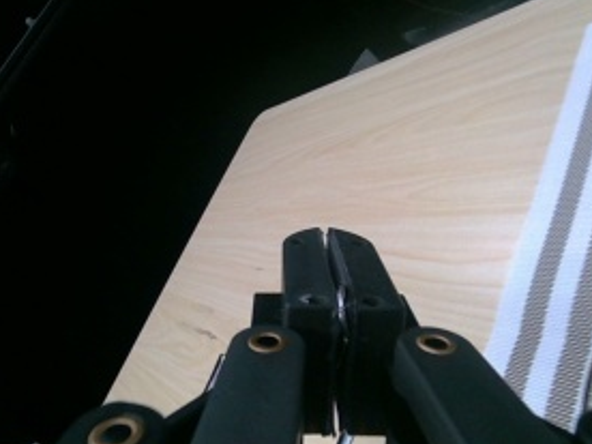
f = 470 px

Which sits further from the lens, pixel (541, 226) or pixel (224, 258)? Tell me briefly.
From the camera's viewpoint, the farther of pixel (224, 258) and pixel (541, 226) is pixel (224, 258).

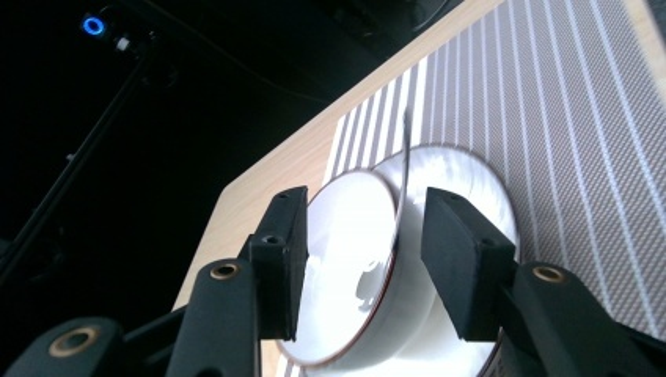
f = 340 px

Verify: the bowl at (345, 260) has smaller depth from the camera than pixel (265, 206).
Yep

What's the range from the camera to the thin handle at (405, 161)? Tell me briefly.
Along the camera's viewing axis, the thin handle at (405, 161) is 0.250 metres out.

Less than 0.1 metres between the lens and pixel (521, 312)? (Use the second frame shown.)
Yep

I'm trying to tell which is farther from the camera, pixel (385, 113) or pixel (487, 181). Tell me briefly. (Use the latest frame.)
Comparing pixel (487, 181) and pixel (385, 113), the more distant object is pixel (385, 113).

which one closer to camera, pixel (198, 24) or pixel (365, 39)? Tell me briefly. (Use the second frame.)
Measured from the camera, the closer of pixel (198, 24) and pixel (365, 39) is pixel (198, 24).

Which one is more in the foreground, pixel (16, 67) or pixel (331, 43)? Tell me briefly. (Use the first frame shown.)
Weighing pixel (16, 67) against pixel (331, 43) for camera distance, the nearer is pixel (16, 67).

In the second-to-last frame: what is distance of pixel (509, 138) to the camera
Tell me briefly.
The depth of pixel (509, 138) is 0.322 metres.

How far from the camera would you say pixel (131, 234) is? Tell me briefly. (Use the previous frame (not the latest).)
From the lens, pixel (131, 234) is about 1.235 metres away.

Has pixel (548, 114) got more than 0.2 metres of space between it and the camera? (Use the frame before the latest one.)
Yep

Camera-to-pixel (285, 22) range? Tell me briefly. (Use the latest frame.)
Pixel (285, 22) is at a depth of 1.512 metres.

